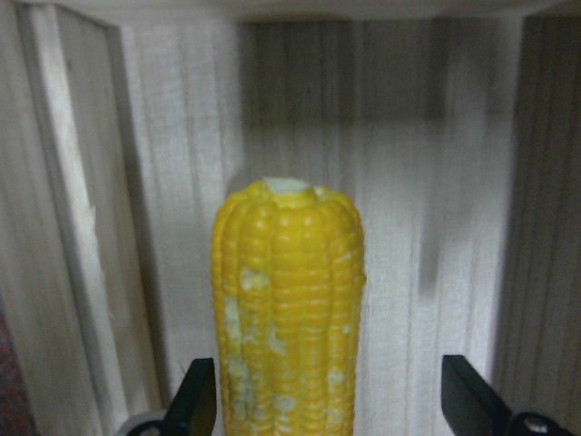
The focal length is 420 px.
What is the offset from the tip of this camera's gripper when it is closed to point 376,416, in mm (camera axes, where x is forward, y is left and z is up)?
(26, -24, -30)

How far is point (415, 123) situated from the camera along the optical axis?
152 mm

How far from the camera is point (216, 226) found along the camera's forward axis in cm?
12.4

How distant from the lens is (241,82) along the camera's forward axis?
141mm

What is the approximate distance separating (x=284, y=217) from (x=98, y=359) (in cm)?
6.7

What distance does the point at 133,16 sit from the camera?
0.12 metres

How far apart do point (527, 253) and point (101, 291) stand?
0.16 meters

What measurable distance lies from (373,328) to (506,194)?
0.245 feet

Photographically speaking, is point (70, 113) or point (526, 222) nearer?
point (70, 113)

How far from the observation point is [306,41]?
0.14 metres

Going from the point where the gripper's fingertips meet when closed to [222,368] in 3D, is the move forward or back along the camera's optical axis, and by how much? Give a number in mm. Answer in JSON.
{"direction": "back", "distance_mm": 29}

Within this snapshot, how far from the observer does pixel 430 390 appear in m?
0.19

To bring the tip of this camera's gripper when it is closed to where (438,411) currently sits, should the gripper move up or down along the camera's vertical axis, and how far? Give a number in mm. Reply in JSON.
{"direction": "down", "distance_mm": 29}

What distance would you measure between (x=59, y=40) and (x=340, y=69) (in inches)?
3.35

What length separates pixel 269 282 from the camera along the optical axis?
0.374 feet

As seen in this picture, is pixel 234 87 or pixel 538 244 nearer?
pixel 234 87

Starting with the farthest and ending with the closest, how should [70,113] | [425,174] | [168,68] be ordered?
[425,174]
[168,68]
[70,113]

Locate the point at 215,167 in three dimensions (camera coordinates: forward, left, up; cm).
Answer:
(14.8, 2.7, 1.8)

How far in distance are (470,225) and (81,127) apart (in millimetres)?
140

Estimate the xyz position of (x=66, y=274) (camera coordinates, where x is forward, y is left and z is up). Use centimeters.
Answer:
(10.9, 5.8, -1.4)

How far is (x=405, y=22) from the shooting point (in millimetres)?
143

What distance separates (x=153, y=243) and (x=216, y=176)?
0.110 ft

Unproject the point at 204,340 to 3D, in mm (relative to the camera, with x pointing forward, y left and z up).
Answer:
(165, 35, -47)

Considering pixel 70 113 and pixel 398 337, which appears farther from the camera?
pixel 398 337

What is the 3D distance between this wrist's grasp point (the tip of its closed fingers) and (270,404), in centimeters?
4.1

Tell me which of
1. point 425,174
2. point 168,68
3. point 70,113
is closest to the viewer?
point 70,113

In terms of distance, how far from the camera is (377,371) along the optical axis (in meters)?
0.18
